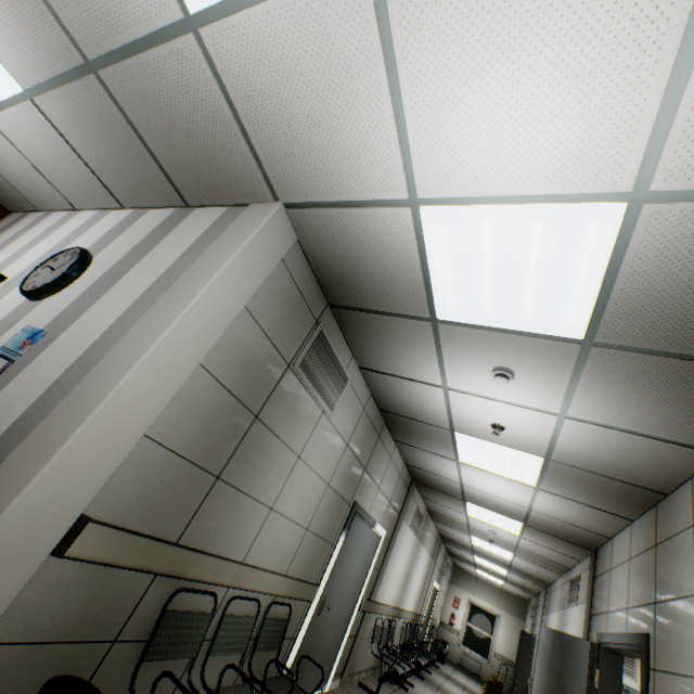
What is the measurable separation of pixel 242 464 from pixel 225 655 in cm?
166

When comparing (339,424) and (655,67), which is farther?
(339,424)

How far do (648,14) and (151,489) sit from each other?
2.92 metres

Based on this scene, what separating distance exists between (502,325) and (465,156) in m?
1.20

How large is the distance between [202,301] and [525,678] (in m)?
12.8

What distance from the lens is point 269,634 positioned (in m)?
3.21

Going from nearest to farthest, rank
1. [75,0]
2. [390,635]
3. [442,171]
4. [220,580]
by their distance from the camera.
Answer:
[442,171]
[75,0]
[220,580]
[390,635]

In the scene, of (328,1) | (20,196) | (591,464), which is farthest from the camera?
(20,196)

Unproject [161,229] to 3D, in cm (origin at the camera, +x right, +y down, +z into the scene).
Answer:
(-153, -97, 286)

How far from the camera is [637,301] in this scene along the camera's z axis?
6.06 feet

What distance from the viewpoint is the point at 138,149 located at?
2.63 meters

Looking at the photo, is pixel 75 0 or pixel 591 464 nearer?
pixel 75 0

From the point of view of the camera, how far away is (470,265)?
213 cm

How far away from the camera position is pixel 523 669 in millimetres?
9039

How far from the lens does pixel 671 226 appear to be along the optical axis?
4.92 feet

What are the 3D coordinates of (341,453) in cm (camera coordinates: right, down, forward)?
(-7, 122, 397)

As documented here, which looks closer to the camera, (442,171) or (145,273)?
(442,171)

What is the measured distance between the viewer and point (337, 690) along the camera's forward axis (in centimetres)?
509

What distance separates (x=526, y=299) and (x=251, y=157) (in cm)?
196

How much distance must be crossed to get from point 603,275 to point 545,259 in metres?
0.29

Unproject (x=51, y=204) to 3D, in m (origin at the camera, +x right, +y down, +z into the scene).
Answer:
(-3.47, -1.68, 4.08)

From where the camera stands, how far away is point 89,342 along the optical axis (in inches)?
82.5

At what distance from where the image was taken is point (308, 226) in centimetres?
248
